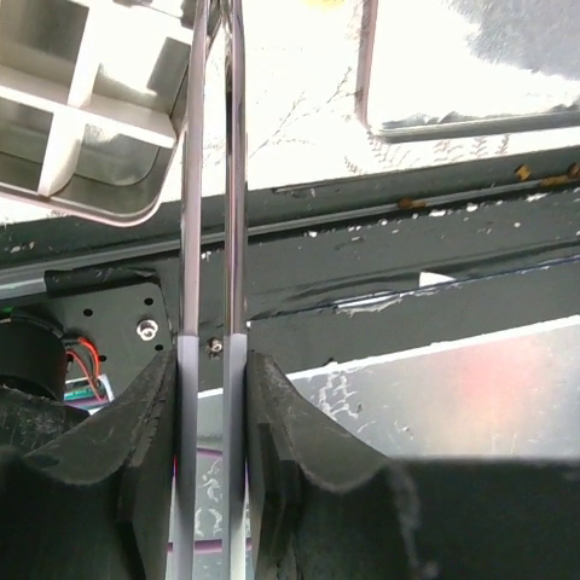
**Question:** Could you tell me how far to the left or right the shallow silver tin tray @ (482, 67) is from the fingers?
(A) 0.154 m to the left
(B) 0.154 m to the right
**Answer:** B

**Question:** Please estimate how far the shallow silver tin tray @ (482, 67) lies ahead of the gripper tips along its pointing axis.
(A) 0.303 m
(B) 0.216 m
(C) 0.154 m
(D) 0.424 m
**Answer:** B

